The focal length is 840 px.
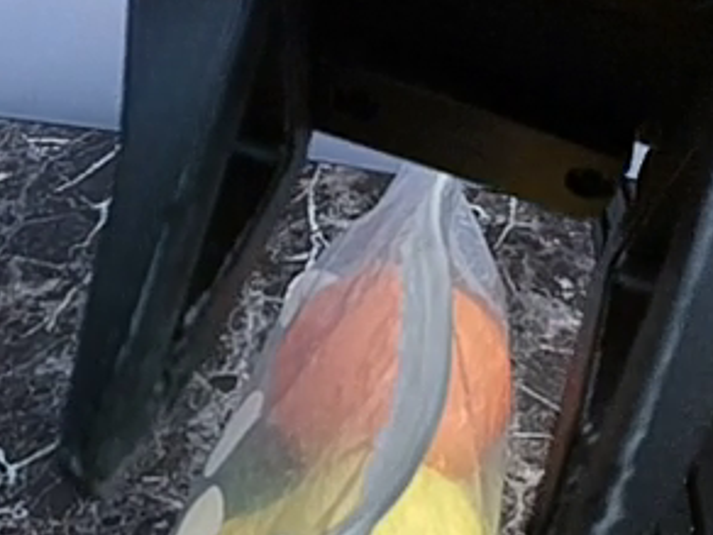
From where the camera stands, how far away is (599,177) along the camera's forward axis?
0.128m

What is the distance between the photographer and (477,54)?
125 mm

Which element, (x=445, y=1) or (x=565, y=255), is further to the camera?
(x=565, y=255)

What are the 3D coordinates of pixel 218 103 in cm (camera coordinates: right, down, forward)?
(-1.4, -1.7, 8.5)

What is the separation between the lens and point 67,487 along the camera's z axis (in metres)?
0.401

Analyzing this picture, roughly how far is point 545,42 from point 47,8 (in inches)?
29.73

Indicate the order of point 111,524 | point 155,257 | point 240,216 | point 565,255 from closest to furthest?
point 155,257 < point 240,216 < point 111,524 < point 565,255

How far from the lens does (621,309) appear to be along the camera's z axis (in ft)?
0.377

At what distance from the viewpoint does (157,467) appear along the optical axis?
16.62 inches

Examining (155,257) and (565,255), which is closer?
(155,257)

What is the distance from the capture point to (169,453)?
0.433 meters

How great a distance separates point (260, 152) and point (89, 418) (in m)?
0.051

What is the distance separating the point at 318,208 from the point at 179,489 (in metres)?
0.300

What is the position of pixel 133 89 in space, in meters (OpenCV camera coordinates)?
(-0.023, -0.019, 0.084)

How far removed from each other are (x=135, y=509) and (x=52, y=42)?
554mm

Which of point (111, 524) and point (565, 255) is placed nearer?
point (111, 524)

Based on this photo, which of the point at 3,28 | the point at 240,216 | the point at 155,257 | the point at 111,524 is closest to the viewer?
the point at 155,257

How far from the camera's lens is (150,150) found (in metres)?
0.083

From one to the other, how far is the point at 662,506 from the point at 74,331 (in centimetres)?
47.2

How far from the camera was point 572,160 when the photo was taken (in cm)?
12.7

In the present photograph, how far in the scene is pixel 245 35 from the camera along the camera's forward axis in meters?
0.087

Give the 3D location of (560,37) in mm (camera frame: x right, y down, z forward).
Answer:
(31, -33, 118)

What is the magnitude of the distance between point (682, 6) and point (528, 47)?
0.029m
